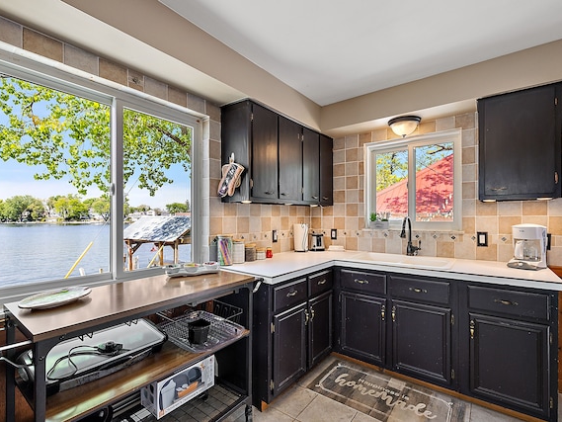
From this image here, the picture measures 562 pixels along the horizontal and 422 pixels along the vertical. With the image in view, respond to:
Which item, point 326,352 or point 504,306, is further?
point 326,352

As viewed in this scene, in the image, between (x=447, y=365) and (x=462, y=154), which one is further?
(x=462, y=154)

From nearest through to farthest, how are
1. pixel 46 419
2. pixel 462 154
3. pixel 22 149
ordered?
pixel 46 419, pixel 22 149, pixel 462 154

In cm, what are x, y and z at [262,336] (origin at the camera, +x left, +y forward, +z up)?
(13, 201, -86)

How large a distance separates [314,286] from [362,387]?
84 cm

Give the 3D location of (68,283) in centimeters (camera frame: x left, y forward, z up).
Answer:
(124, 175, -42)

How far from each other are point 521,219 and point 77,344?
3.20m

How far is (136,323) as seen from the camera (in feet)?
5.94

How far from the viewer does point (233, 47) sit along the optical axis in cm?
212

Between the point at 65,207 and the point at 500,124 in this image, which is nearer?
the point at 65,207

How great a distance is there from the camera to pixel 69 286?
5.76 feet

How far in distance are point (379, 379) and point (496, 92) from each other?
7.91 feet

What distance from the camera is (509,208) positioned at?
2404mm

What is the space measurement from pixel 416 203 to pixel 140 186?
8.30ft

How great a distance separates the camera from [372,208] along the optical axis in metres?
3.22

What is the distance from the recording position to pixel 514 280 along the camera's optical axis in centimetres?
185

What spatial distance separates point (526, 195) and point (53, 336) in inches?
114

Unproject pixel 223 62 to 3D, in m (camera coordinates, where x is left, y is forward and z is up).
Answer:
(0.40, 2.08, 1.05)

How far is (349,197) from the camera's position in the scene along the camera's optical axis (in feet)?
10.9

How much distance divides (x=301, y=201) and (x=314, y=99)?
3.49ft

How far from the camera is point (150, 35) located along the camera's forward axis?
1.65 metres

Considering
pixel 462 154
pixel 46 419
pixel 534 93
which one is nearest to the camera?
pixel 46 419

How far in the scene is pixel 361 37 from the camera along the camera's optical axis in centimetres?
199
